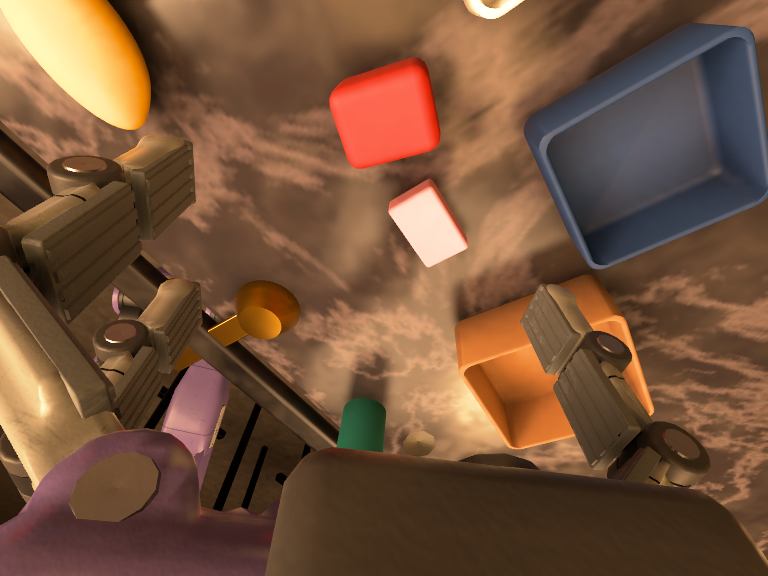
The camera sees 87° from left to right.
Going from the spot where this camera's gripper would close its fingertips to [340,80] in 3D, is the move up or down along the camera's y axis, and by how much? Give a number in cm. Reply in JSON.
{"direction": "up", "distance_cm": 12.1}

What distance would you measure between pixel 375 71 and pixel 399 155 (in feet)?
0.16

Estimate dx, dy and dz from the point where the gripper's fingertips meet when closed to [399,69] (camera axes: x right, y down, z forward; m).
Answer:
(0.012, -0.106, 0.050)

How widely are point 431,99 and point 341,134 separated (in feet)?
0.17

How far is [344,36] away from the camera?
230 mm

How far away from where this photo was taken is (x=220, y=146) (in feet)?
0.90

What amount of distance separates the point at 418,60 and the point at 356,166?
0.212 ft

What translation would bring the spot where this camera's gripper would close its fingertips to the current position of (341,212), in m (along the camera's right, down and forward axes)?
(-0.027, -0.050, 0.141)

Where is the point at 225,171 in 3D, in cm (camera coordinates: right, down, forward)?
(-11.2, -8.2, 28.3)

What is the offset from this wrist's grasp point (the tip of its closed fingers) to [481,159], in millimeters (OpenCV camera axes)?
(69, -80, 111)

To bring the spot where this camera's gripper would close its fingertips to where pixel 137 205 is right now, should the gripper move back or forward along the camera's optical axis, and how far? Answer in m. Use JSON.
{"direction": "back", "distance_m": 0.049}

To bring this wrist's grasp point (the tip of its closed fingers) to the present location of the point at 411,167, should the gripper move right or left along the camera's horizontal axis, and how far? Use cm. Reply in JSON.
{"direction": "right", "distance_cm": 2.3}

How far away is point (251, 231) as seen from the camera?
1.016 feet

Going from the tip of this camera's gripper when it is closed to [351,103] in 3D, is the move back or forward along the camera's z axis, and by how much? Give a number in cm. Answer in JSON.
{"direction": "forward", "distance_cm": 5.5}

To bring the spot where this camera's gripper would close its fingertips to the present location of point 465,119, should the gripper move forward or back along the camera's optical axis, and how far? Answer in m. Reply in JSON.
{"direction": "forward", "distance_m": 0.098}

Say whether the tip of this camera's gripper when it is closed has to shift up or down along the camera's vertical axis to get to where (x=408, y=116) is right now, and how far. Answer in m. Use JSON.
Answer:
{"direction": "up", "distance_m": 0.085}

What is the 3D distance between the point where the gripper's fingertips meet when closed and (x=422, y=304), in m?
0.19

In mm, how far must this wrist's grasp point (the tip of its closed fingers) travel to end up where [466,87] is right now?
154

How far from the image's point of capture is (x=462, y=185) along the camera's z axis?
277 millimetres

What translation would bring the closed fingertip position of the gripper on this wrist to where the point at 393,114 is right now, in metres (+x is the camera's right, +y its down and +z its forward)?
(0.009, -0.086, 0.057)
